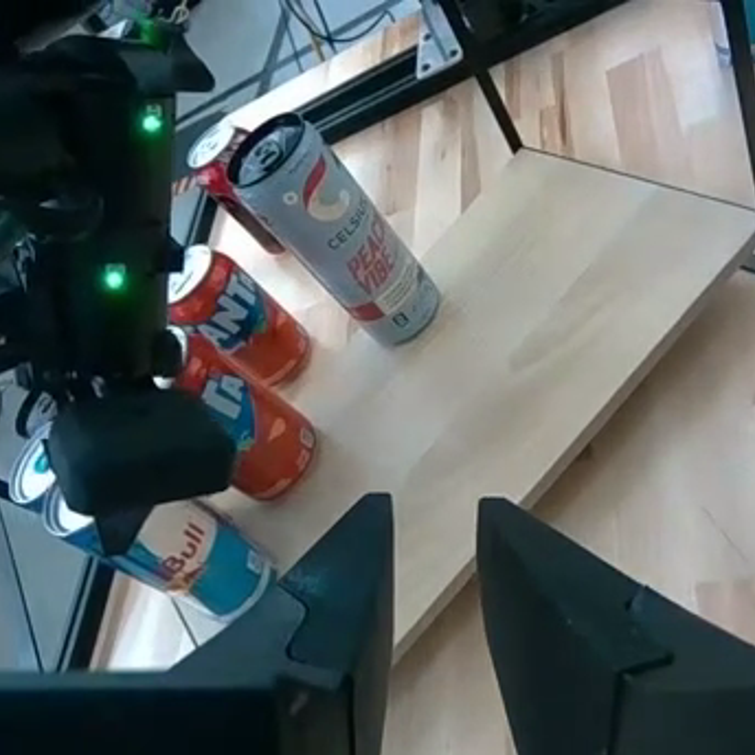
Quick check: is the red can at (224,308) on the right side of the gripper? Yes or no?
no
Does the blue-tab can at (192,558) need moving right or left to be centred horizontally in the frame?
right
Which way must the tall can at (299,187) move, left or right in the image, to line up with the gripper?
right
